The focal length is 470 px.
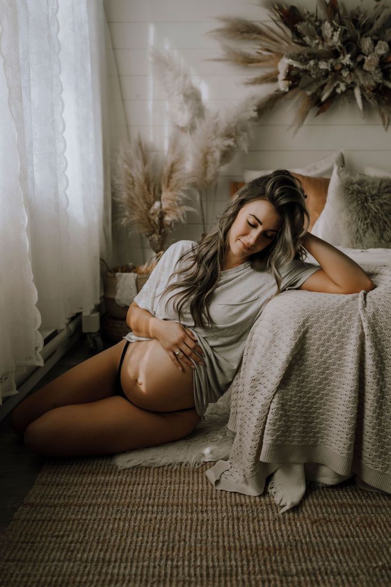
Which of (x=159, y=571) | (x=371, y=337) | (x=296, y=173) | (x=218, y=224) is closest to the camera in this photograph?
(x=159, y=571)

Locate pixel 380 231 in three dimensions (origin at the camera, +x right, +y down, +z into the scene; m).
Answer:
(0.94, -0.32, 2.37)

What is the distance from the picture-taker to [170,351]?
4.97 ft

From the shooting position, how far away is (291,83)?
3051mm

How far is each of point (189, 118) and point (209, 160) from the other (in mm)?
337

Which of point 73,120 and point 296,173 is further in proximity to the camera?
point 296,173

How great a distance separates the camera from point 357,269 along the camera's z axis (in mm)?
1506

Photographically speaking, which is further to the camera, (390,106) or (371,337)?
(390,106)

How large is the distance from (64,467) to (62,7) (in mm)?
2038

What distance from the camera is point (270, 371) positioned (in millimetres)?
1382

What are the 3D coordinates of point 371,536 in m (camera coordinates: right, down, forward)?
(0.46, 0.64, 1.23)

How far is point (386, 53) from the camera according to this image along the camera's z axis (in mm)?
2906

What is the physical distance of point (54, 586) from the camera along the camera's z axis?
106cm

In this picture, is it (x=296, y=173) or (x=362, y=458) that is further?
(x=296, y=173)

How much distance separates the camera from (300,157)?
10.6ft

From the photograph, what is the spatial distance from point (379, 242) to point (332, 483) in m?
1.34

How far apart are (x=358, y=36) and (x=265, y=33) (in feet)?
1.88

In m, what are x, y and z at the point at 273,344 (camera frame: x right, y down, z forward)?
(0.23, 0.15, 1.39)

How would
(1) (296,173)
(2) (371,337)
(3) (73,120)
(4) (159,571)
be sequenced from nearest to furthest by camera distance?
(4) (159,571) < (2) (371,337) < (3) (73,120) < (1) (296,173)

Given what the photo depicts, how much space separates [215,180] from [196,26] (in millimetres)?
1015

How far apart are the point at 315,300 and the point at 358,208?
4.09 ft

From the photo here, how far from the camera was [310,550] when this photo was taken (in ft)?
3.88

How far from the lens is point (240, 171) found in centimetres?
329
